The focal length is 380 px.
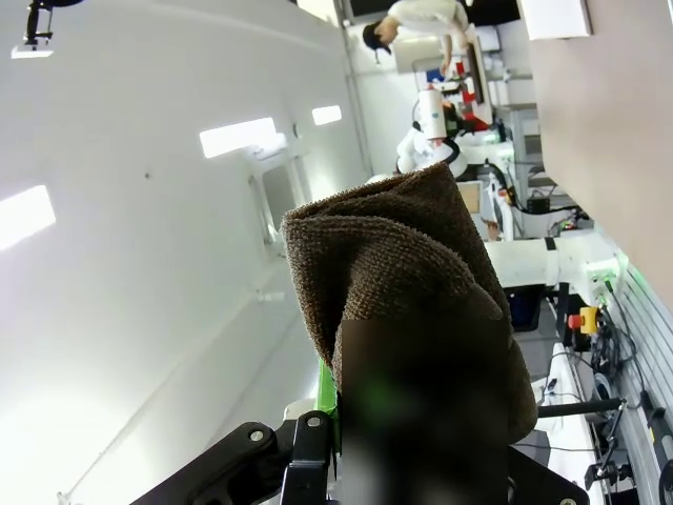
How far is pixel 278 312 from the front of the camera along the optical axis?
3031mm

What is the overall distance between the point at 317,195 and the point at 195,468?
388.2 centimetres

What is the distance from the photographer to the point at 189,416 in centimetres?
204.0

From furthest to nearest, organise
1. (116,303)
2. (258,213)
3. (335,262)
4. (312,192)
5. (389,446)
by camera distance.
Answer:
(312,192)
(258,213)
(116,303)
(335,262)
(389,446)

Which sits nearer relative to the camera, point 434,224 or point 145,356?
point 434,224

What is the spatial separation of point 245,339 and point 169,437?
0.918 m

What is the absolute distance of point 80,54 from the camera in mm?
1362

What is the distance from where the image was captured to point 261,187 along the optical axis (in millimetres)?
2865

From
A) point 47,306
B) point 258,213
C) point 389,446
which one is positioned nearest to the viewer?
point 389,446

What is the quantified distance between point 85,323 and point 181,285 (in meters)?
0.678

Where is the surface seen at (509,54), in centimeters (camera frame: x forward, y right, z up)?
(368.4, 200.9, 238.4)

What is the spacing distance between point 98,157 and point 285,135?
6.546 feet

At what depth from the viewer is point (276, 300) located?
2.834 metres

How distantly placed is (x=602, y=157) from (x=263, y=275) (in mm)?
2594

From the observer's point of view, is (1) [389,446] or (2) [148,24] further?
(2) [148,24]

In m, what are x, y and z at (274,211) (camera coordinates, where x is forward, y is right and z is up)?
(3.057, -0.495, 0.386)

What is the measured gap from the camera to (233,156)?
8.554 ft

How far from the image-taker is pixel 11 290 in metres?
1.125

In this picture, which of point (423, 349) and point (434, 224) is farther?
point (434, 224)

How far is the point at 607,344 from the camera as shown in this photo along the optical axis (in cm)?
77.3

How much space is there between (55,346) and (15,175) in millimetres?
747

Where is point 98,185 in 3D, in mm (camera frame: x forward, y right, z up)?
(1559, -1133, 353)

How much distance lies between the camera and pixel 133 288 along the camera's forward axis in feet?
5.785
